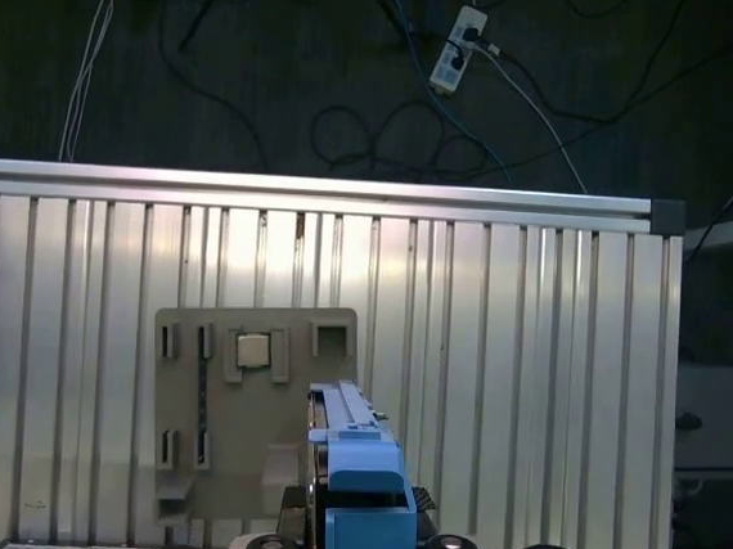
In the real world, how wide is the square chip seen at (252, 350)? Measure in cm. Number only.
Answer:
3.2
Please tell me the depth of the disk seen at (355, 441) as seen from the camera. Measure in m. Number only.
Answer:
0.134
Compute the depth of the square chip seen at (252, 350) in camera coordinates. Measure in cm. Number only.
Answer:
51.7
